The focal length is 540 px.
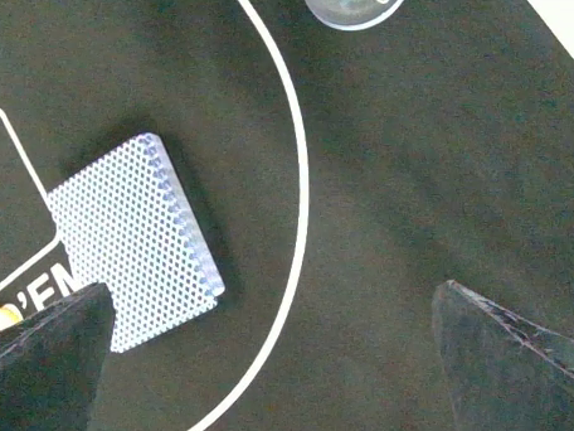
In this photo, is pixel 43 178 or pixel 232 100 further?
pixel 43 178

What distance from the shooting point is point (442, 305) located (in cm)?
14.1

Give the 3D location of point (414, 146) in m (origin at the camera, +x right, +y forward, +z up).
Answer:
(0.055, 0.235, 0.029)

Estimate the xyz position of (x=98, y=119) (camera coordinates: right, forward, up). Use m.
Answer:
(-0.101, 0.289, 0.052)

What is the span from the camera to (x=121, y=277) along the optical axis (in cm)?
26.3

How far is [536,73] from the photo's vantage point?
22.1cm

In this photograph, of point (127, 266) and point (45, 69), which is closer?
point (127, 266)

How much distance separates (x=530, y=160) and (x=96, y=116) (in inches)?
8.45

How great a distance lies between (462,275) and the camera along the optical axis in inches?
8.95

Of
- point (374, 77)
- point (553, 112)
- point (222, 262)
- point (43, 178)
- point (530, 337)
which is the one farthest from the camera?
point (43, 178)

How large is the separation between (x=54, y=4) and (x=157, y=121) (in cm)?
9.8

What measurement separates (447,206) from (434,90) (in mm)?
50

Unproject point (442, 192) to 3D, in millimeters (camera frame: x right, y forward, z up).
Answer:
(65, 231, 10)

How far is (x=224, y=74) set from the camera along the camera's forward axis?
0.872 ft

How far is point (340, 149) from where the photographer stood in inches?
9.68

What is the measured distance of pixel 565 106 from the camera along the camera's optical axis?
21.7cm

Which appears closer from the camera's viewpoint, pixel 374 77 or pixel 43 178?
pixel 374 77

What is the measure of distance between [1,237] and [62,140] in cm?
6.9

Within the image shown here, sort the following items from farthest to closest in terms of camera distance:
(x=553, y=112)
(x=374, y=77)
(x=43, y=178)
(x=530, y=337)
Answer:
(x=43, y=178) > (x=374, y=77) > (x=553, y=112) > (x=530, y=337)

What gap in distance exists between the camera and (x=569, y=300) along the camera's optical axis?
214mm

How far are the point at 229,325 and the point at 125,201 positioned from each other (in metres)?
0.08

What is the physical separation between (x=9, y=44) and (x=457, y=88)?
0.821 ft

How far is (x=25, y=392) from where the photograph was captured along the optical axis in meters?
0.10
